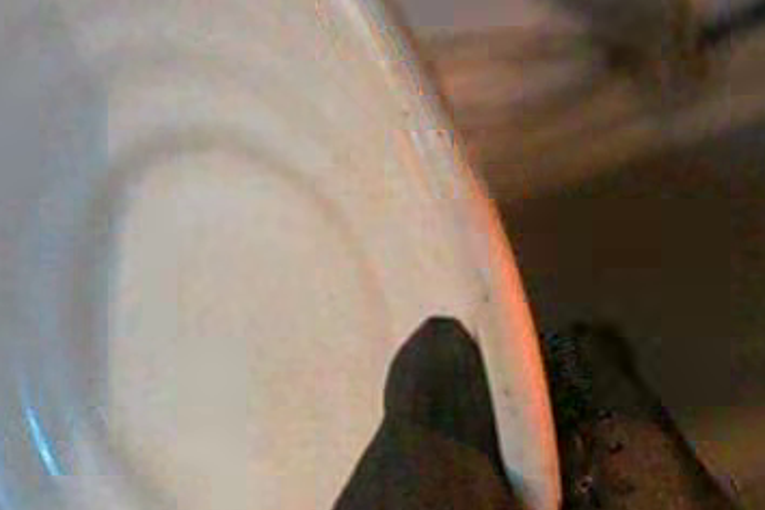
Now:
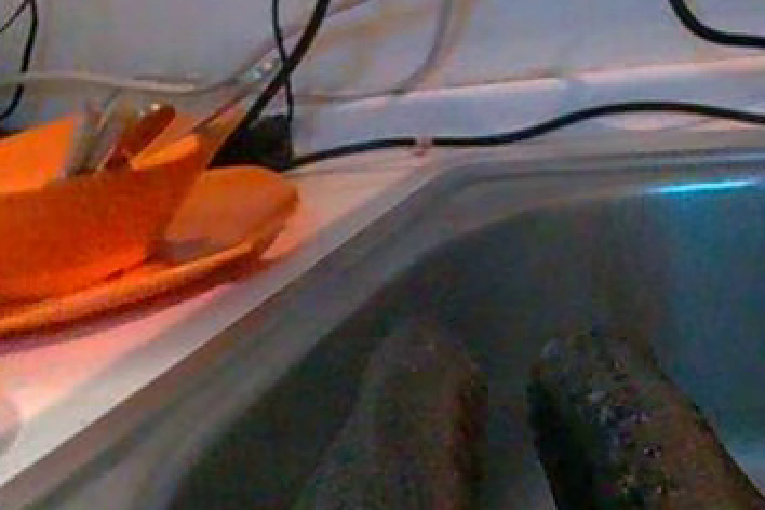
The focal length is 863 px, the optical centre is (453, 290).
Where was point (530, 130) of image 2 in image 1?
hidden
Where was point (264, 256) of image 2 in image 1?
hidden
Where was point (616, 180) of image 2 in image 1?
hidden
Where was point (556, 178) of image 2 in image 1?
hidden
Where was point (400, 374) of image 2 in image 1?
on the gripper
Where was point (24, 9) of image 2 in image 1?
out of view
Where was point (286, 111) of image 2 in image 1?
hidden
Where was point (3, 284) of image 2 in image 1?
out of view
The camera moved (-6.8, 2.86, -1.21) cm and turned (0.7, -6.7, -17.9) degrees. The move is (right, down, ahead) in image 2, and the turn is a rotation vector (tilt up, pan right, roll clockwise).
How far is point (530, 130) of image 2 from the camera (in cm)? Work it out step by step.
Same point in image 1: hidden, so can't triangulate
Estimated depth ≈ 51.4 cm
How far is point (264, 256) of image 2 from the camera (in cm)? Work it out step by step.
Same point in image 1: hidden, so can't triangulate
Estimated depth ≈ 40.2 cm
